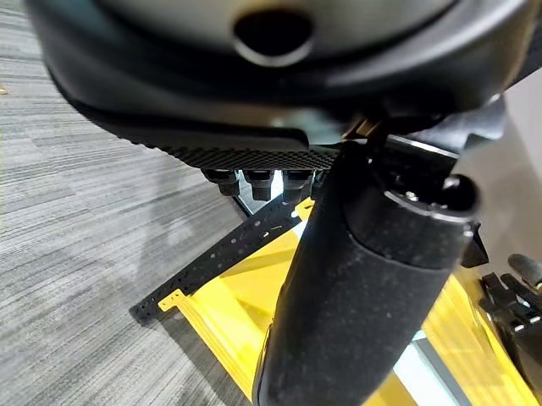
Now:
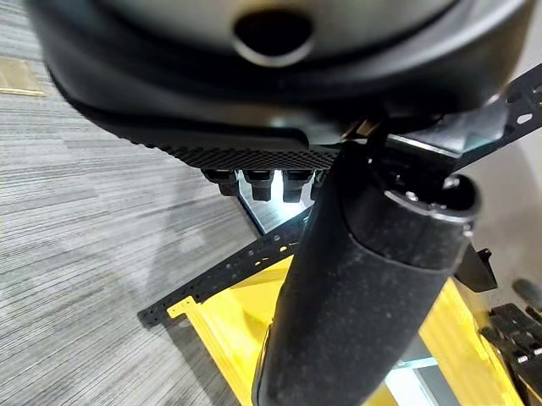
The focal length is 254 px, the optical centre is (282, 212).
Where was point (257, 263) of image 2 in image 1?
[241, 251]
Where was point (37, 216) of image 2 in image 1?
[13, 220]
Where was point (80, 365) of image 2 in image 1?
[76, 365]
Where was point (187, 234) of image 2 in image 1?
[174, 226]
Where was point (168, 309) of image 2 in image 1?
[159, 303]
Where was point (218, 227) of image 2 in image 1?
[205, 216]
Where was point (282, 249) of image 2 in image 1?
[265, 234]
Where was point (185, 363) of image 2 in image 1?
[183, 354]
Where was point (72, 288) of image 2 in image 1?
[59, 290]
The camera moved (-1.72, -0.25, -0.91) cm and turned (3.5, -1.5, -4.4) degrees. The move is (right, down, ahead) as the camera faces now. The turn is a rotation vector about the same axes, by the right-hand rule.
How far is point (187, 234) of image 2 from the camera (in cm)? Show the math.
Same point in image 1: (174, 226)
Lens distortion: small
Without the rotation = (174, 226) rotated by (-3.5, 1.5, 4.4) degrees = (180, 233)
Shift in x = 180 - 187 = -7 px, too small to triangulate
Depth by eye ≈ 76.1 cm
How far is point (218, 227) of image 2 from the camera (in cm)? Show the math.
Same point in image 1: (205, 216)
Lens distortion: small
Without the rotation = (205, 216) rotated by (-3.5, 1.5, 4.4) degrees = (211, 226)
Shift in x = 211 - 218 = -7 px, too small to triangulate
Depth by eye ≈ 85.1 cm
